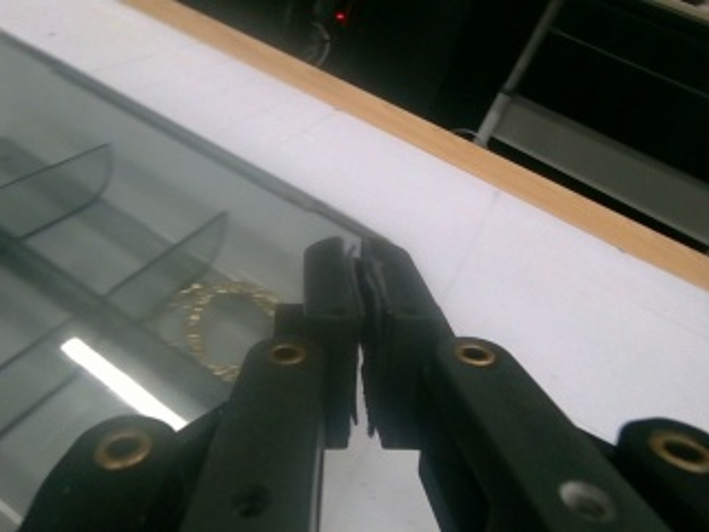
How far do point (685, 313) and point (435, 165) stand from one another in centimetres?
15.9

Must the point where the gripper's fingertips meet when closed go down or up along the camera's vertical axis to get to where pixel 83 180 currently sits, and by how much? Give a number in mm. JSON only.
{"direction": "up", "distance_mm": 40}

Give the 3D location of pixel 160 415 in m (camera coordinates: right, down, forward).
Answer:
(-0.057, 0.044, 0.138)

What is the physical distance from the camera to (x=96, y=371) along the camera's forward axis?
14.2 centimetres

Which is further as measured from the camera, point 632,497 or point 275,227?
point 275,227

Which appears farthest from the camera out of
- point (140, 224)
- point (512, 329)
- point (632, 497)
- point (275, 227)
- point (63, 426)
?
point (512, 329)

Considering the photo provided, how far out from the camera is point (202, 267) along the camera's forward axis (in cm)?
18.3

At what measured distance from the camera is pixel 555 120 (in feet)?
4.872

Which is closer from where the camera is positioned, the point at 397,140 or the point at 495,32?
the point at 397,140

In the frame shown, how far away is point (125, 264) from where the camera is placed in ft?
0.573

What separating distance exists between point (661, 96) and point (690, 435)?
5.162 ft

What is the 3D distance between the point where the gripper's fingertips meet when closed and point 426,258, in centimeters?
12.9

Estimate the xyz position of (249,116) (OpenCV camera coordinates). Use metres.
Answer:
(-0.064, -0.091, 0.288)

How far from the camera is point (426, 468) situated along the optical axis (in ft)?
0.246

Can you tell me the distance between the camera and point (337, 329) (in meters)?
0.080

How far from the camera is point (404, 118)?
40.3cm

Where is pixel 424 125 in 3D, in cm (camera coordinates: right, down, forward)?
(5.7, -11.7, 40.5)

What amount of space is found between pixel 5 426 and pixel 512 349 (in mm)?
182

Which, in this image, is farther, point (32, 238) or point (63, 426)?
point (32, 238)

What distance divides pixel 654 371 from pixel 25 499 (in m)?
0.243

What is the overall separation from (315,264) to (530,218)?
0.758 ft

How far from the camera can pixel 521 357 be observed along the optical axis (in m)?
0.206

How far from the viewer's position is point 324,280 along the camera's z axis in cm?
9.2

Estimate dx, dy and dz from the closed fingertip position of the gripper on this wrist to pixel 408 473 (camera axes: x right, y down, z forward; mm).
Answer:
(17, 58, 39)

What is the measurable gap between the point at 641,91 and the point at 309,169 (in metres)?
1.413

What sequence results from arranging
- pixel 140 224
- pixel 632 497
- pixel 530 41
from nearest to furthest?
pixel 632 497 → pixel 140 224 → pixel 530 41

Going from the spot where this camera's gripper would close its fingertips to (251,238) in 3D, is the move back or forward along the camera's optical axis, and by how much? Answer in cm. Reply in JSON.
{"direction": "forward", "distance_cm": 6.2}
